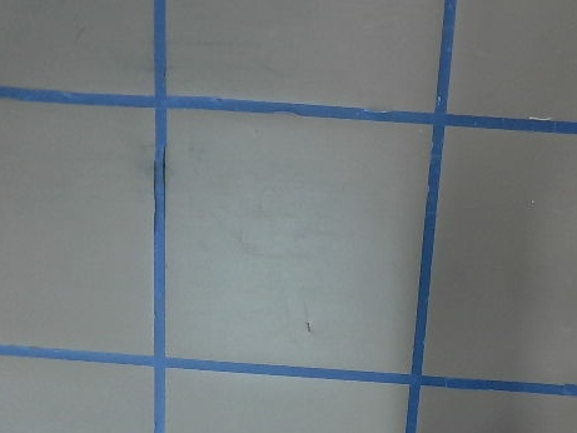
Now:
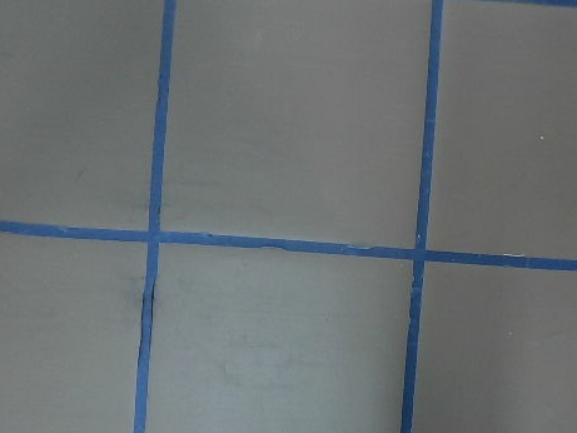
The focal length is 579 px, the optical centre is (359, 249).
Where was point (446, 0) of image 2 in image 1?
out of view
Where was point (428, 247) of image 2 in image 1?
[449, 110]
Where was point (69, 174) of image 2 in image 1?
[68, 34]
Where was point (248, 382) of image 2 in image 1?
[265, 251]
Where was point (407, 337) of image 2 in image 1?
[425, 205]
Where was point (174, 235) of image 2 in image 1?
[182, 100]
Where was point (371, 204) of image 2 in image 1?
[388, 64]
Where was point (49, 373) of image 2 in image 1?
[66, 243]
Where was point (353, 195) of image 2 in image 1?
[370, 54]
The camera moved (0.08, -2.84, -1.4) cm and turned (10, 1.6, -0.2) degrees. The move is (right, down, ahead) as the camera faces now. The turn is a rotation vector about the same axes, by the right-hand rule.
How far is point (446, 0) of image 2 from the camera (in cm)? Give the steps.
In image 1: out of view, so can't triangulate
Depth ≈ 52.6 cm
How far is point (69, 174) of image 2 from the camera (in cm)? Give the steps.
In image 1: (68, 34)
Lens distortion: small
Without the rotation = (68, 34) rotated by (-10, -1.6, 0.2) degrees = (62, 140)
Parallax in y = 140 - 174 = -34 px
Pixels from centre = 140 - 249 = -109 px
Depth = (focal length × move down - pixels from centre × move ahead) / parallax = (579 × (-2.84) - (-109) × (-1.4)) / (-34) = (-1644.36 - 152.6) / (-34) = -1796.96 / (-34) = 52.9 cm
